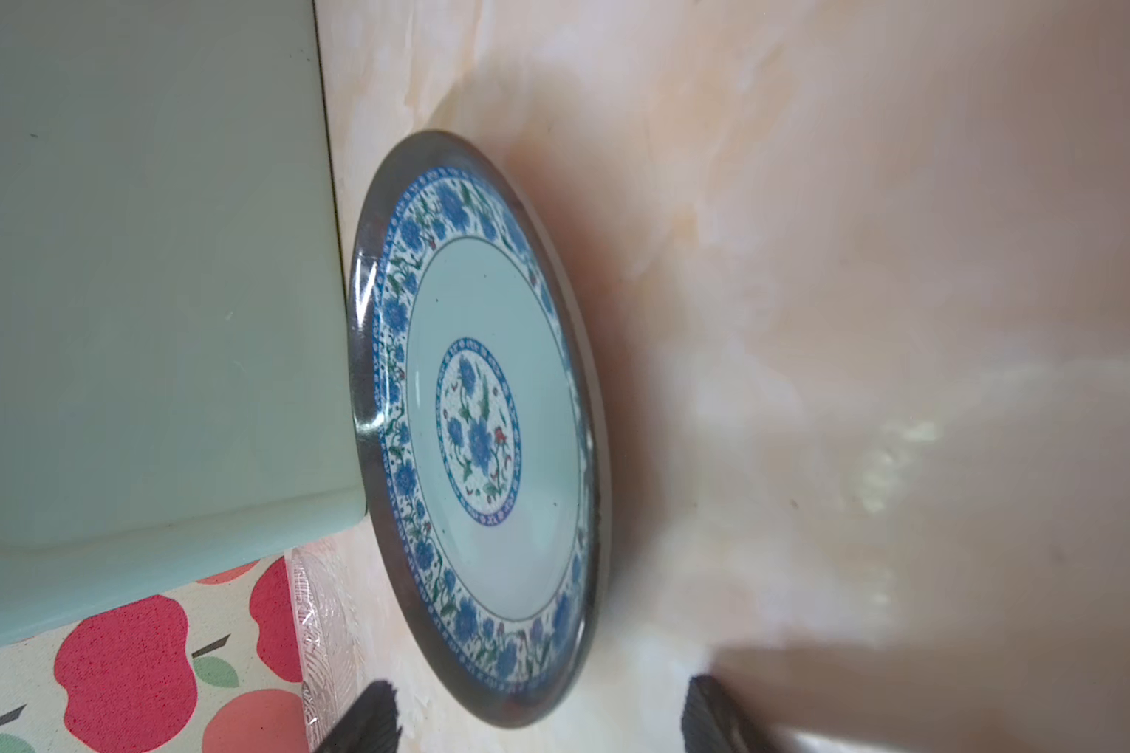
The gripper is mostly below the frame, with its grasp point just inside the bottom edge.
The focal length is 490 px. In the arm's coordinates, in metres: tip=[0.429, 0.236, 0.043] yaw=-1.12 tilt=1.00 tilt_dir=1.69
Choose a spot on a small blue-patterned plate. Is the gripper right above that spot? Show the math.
Small blue-patterned plate: at (475, 389)
Spot straight below the gripper: (576, 682)
Error right in the image ≈ -0.063 m
Error up in the image ≈ 0.048 m
Image right, in the arm's axes = (cos(yaw), sin(yaw)) = (cos(-1.12), sin(-1.12)) = (0.436, -0.900)
Image up, in the arm's axes = (-sin(yaw), cos(yaw)) = (0.900, 0.436)
Move = error right × image right + error up × image up = -0.063 × (0.436, -0.900) + 0.048 × (0.900, 0.436) = (0.016, 0.078) m
Goal = tip + move = (0.429, 0.236) + (0.016, 0.078) = (0.445, 0.314) m
Length of the move = √(0.016² + 0.078²) = 0.080 m
Lined up (within 0.02 m)? 0.080 ≥ 0.02, so no
